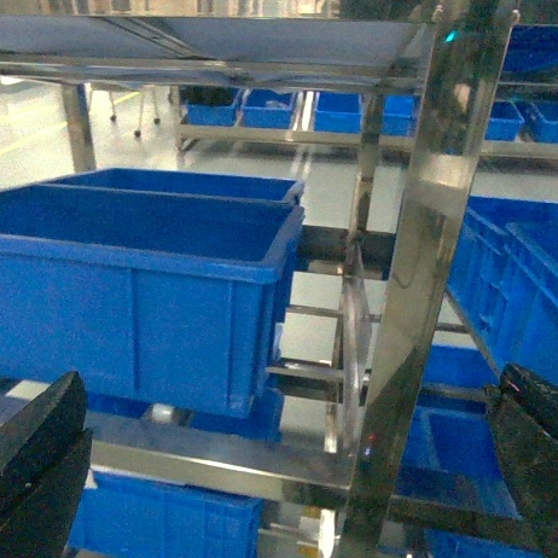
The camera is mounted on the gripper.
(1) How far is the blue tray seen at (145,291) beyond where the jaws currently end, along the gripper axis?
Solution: about 33.1cm
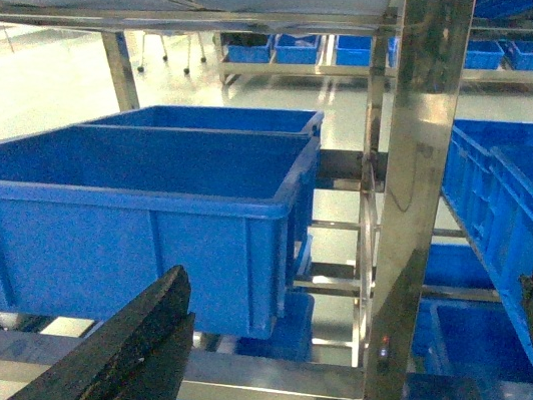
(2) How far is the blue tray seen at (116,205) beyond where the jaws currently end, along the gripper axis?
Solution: about 26.9cm
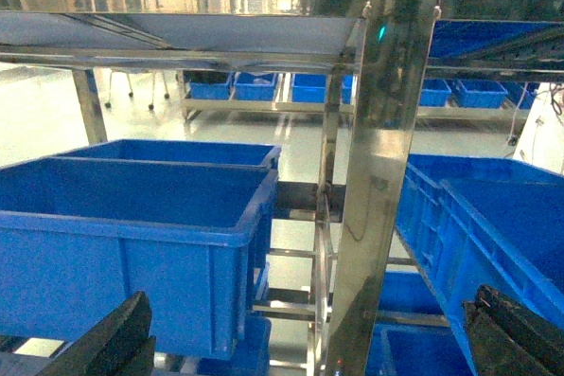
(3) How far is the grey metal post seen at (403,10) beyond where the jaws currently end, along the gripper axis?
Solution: about 15.9cm
